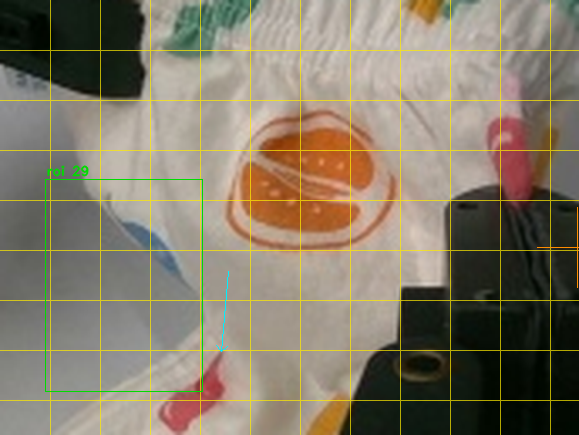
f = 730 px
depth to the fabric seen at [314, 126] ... 13.5cm
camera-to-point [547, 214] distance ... 9.0cm
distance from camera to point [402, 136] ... 12.2cm
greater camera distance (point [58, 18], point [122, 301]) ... Point [122, 301]
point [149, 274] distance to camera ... 24.6cm
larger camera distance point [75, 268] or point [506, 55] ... Point [75, 268]
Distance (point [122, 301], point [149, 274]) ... 1.1cm
